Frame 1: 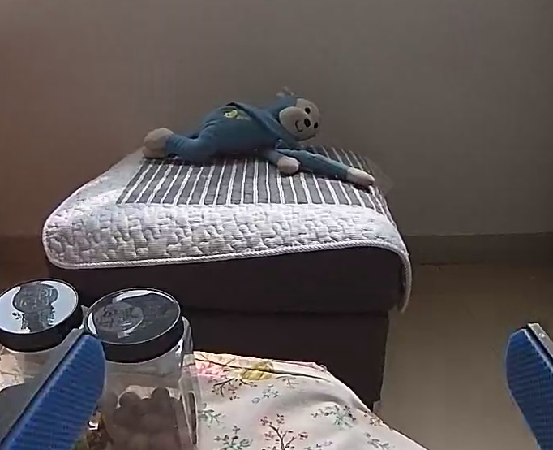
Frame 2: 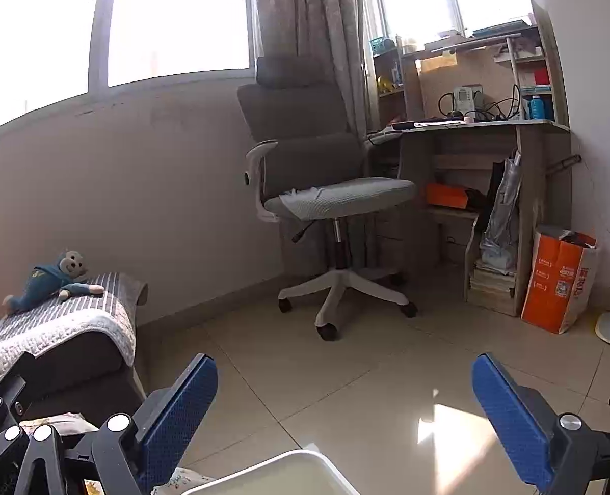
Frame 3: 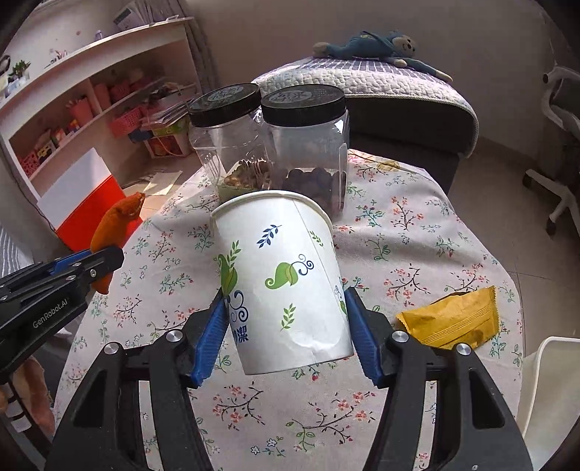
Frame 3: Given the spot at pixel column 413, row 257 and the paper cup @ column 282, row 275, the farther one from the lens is the spot at pixel column 413, row 257.
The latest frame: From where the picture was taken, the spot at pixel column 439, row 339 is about 167 mm away.
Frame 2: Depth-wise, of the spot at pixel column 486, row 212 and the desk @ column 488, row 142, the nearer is the spot at pixel column 486, row 212.
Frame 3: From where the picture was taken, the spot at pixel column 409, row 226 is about 272 mm away.
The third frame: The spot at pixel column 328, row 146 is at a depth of 219 mm.
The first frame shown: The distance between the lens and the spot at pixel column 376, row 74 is 1219 mm.
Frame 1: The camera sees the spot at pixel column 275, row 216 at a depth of 731 mm.
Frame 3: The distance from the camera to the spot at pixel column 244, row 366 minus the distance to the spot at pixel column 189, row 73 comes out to -823 mm.
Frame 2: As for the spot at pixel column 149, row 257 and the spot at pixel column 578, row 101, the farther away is the spot at pixel column 149, row 257.
